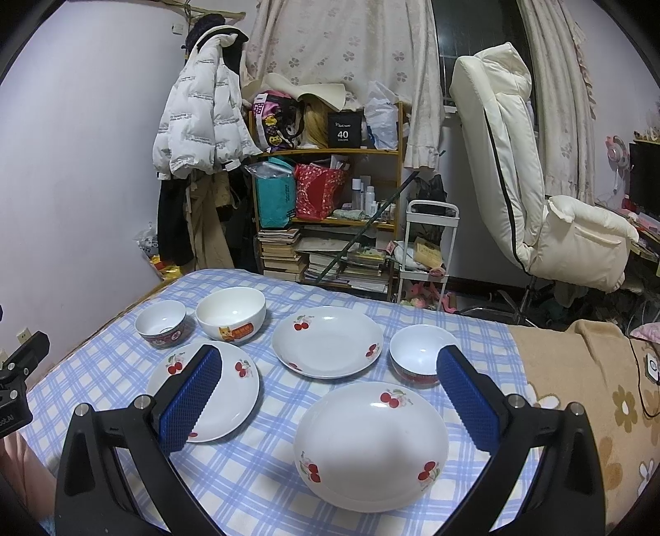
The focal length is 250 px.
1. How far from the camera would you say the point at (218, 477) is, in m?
~0.209 metres
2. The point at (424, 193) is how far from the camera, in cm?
~82.8 centimetres
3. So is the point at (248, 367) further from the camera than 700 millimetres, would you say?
no
